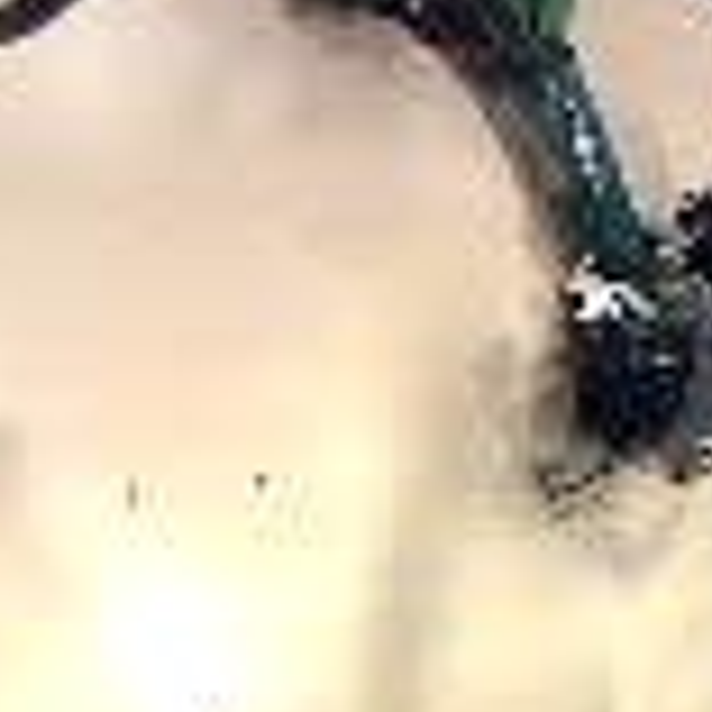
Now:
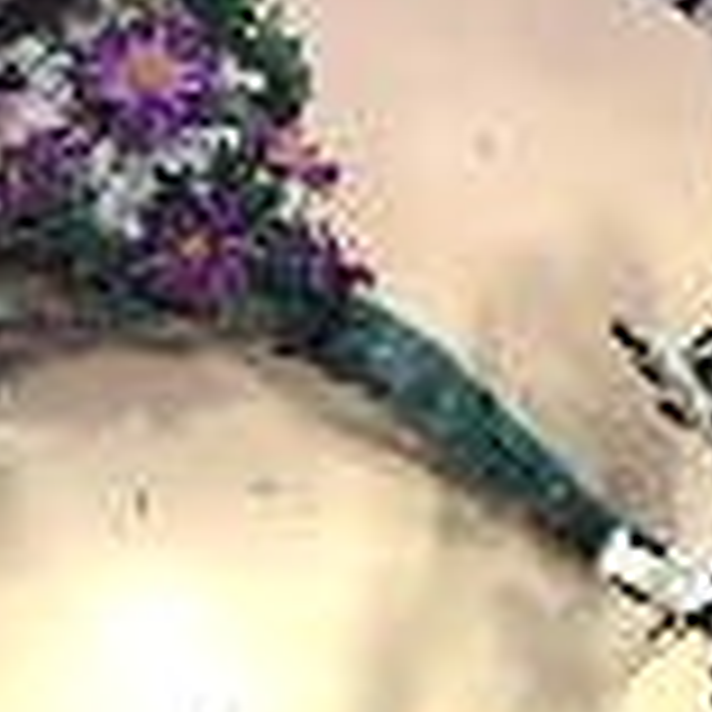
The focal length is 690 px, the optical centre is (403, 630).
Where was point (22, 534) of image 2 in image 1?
[13, 532]
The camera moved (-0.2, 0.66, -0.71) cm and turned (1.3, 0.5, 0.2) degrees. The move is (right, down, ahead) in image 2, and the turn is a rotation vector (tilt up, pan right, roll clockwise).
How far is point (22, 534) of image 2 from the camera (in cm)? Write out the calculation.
In image 1: (13, 532)
Lens distortion: too large to triangulate
Estimated depth ≈ 26.3 cm
